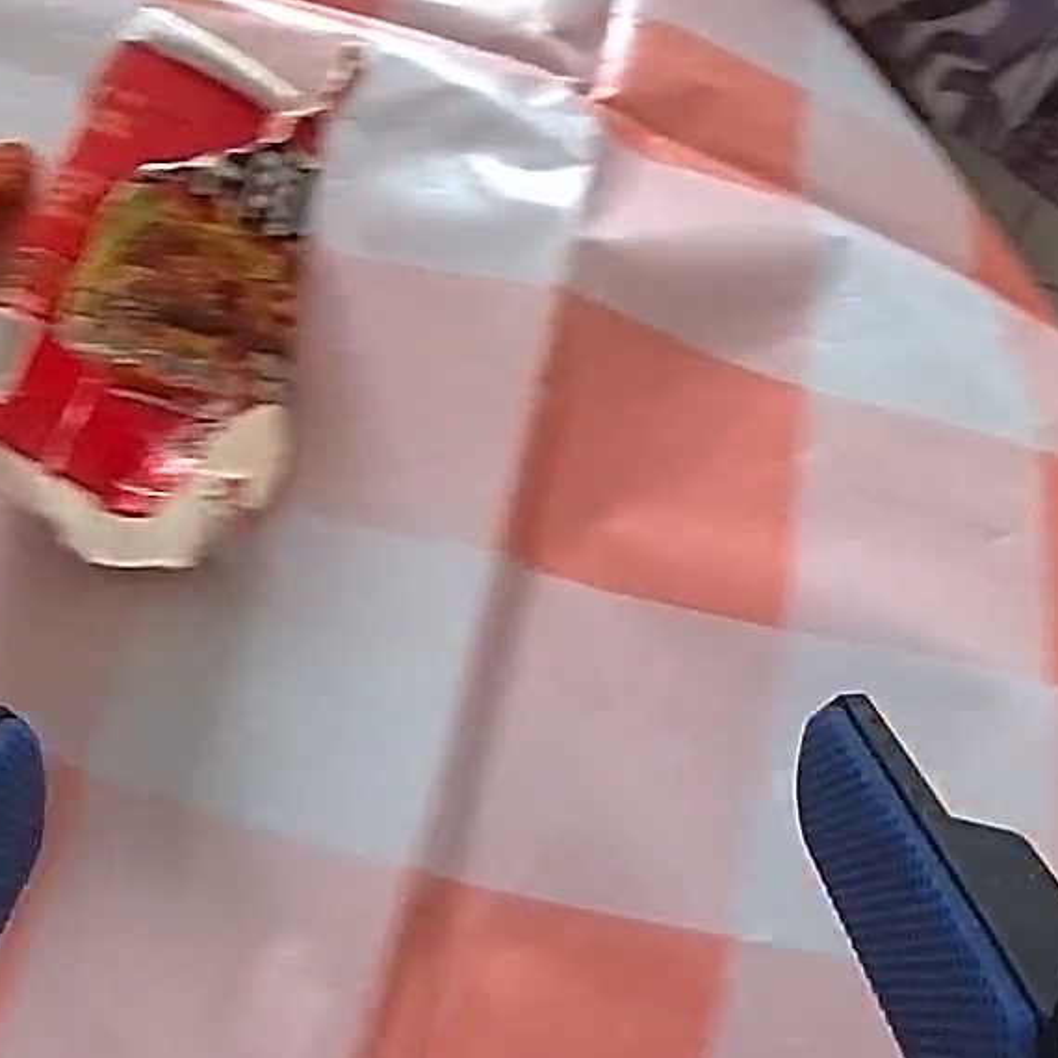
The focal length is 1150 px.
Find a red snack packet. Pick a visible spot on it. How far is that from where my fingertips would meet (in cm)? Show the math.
Where the fingertips would meet: pixel (420, 724), depth ≈ 13.1 cm
Red snack packet: pixel (121, 398), depth ≈ 17.3 cm
Forward = object depth - fingertip depth = 17.3 - 13.1 = 4.2 cm
Right of the fingertips ≈ -4.6 cm
Down from the fingertips ≈ -3.9 cm
Total distance = sqrt(forward^2 + right^2 + down^2) = sqrt(4.2^2 + (-4.6)^2 + (-3.9)^2) = 7.3 cm
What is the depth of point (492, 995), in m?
0.166
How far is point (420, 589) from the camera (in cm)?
19.8
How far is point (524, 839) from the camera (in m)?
0.179
